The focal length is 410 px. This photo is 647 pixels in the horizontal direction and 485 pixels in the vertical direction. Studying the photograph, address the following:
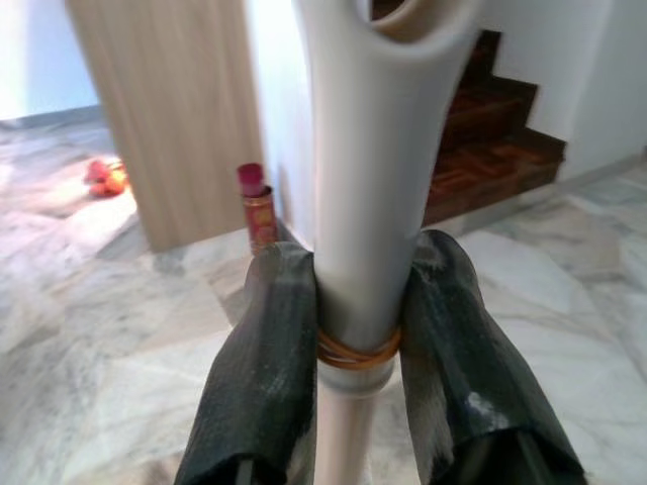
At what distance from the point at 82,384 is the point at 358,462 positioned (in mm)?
1061

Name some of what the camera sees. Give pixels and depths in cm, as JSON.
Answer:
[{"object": "broom grip", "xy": [367, 193], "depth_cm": 6.7}]

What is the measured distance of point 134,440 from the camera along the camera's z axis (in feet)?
2.83

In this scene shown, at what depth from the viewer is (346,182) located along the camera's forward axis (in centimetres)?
6.7

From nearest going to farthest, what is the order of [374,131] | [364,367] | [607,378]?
1. [374,131]
2. [364,367]
3. [607,378]

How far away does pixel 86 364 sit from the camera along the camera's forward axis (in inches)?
40.04

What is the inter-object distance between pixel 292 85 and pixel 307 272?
98.5 centimetres

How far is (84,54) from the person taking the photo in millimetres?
1010

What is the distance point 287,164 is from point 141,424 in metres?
0.74

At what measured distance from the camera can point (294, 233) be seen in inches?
51.28

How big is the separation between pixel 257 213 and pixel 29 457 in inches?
30.62

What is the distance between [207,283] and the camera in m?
1.25

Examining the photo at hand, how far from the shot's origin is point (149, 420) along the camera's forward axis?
895 mm

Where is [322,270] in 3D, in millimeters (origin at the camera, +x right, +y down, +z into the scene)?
(-1, 6, 80)

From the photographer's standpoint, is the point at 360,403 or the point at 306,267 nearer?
the point at 306,267

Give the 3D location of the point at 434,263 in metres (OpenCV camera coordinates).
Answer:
(0.021, 0.004, 0.082)

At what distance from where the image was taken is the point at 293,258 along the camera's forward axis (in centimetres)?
8.3

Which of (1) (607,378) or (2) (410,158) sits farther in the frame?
(1) (607,378)
